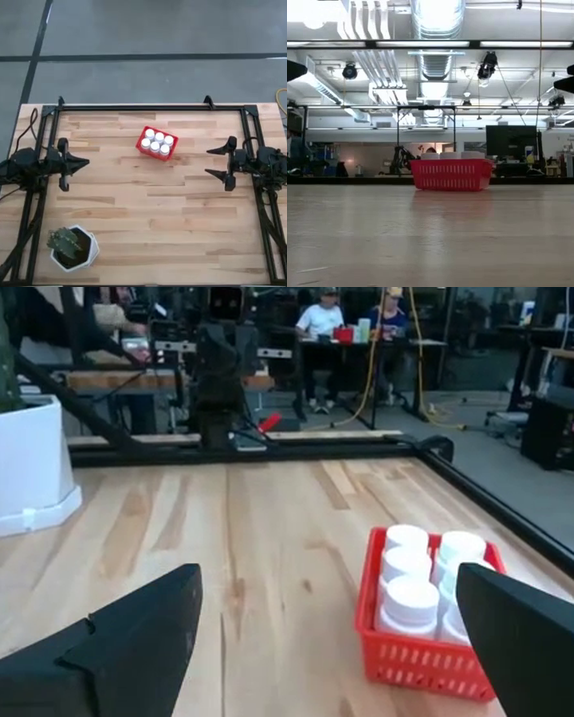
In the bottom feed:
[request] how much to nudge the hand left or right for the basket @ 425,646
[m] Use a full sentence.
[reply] The left-right offset of the basket @ 425,646 with respect to the end effector is 0.071 m right.
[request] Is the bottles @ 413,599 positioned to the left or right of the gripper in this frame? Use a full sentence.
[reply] Measured against the claw, the bottles @ 413,599 lies right.
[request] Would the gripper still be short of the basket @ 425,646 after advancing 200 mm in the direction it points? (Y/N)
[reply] N
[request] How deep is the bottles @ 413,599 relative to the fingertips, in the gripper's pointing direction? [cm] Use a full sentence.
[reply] Looking down the gripper's axis, the fingertips are behind the bottles @ 413,599 by 14.9 cm.
